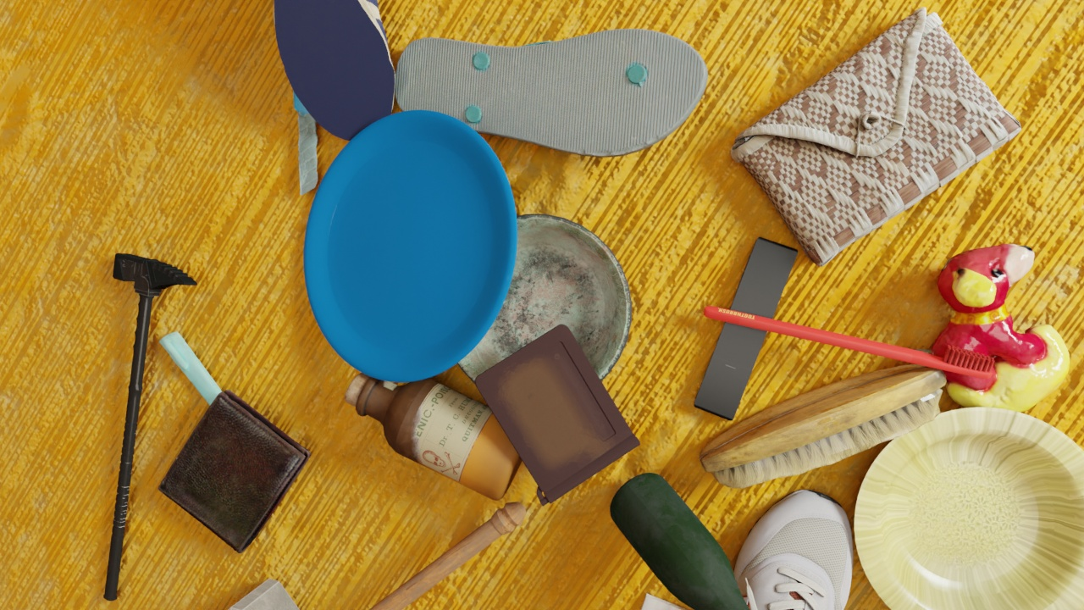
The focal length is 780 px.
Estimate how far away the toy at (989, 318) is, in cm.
59.7
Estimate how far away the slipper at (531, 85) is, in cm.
64.8
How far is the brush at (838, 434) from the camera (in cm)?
61.2
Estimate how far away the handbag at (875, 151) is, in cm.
60.7
